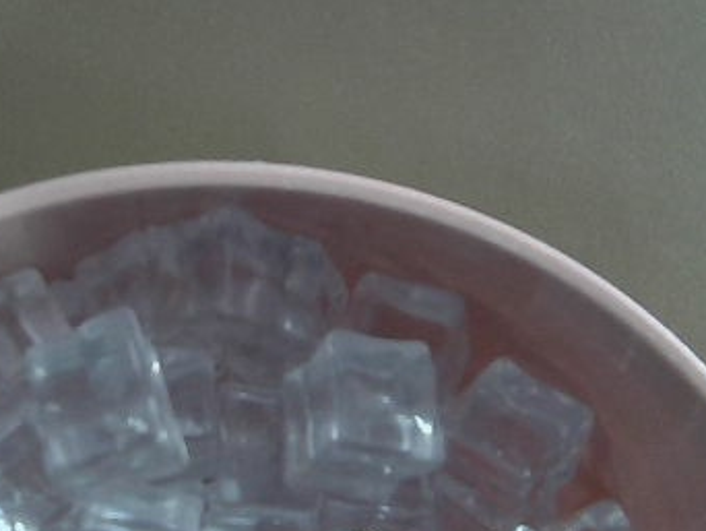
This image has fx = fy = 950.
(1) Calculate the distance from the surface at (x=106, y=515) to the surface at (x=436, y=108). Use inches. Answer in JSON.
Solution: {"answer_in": 4.9}
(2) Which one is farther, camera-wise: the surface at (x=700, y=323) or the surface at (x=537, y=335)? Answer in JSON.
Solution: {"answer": "surface at (x=700, y=323)"}
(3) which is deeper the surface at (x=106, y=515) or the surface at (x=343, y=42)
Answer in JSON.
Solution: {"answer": "surface at (x=343, y=42)"}
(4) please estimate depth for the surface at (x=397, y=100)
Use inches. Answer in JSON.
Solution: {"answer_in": 9.2}
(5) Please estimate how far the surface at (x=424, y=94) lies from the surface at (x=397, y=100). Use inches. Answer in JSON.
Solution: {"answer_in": 0.3}
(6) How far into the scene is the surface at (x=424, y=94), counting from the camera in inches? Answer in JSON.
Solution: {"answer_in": 9.2}
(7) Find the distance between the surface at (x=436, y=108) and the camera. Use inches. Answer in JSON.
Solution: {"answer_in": 9.2}
